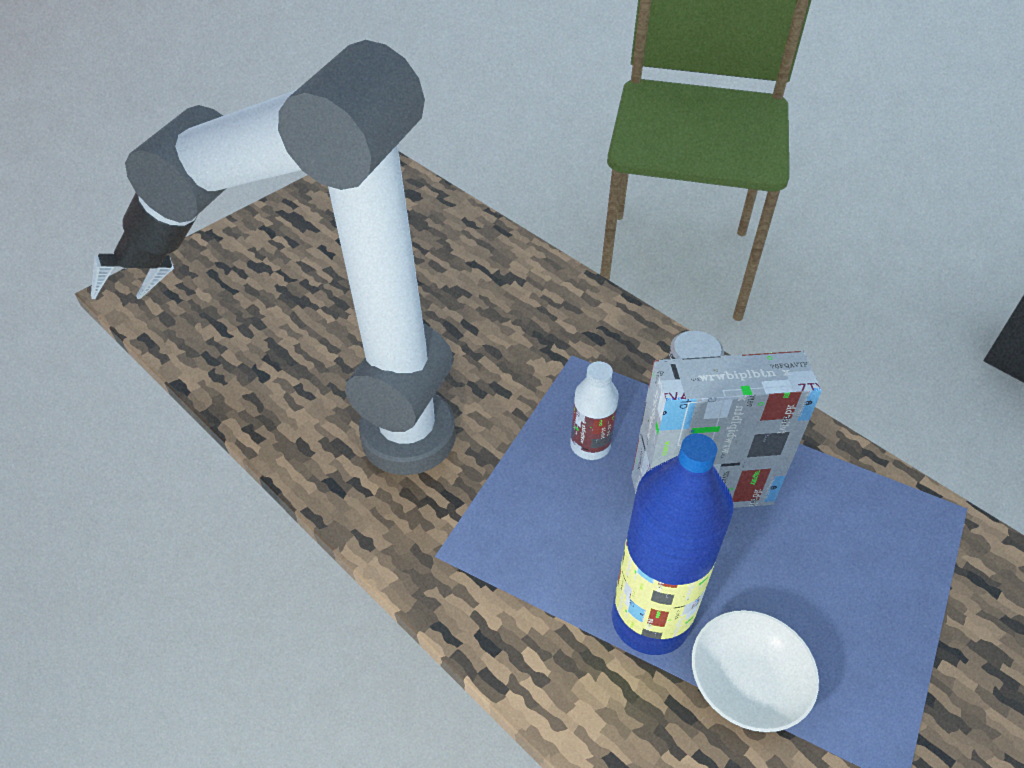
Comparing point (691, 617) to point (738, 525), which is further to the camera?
point (738, 525)

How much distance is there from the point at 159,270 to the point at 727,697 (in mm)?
878

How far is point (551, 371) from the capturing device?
120.0 cm

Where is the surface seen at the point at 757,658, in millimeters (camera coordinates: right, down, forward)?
(263, 294, 919)

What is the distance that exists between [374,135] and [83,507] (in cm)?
157.5

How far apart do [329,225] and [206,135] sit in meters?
0.526

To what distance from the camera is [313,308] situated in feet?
4.202

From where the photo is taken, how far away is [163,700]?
1.662 meters

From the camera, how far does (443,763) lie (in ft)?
5.214

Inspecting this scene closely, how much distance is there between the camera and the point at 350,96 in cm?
71.8

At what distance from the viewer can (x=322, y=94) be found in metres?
0.710

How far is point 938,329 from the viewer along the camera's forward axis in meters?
2.363

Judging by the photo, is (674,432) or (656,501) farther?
(674,432)

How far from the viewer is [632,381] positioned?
1.187 metres

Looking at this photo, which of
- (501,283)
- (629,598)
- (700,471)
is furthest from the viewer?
(501,283)

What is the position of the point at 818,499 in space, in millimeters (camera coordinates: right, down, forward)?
(379, 143, 1060)

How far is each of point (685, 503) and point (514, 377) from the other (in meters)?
0.490
